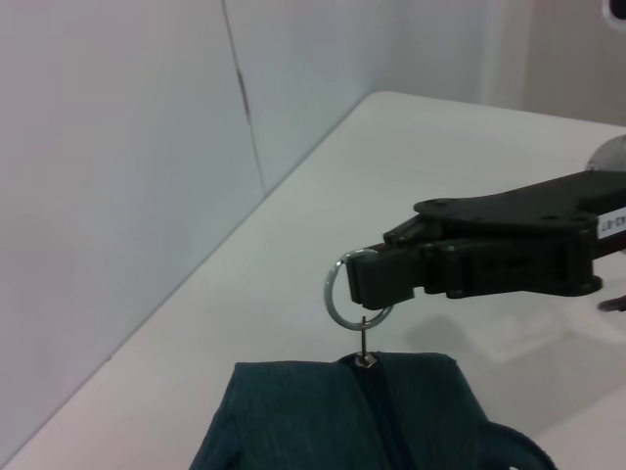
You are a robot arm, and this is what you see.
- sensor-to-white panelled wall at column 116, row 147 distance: 0.44 m
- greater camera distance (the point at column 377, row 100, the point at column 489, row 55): the point at column 489, row 55
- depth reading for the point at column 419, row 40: 0.85 m
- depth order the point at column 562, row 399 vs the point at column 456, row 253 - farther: the point at column 562, row 399
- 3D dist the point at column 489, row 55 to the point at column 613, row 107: 0.36 m
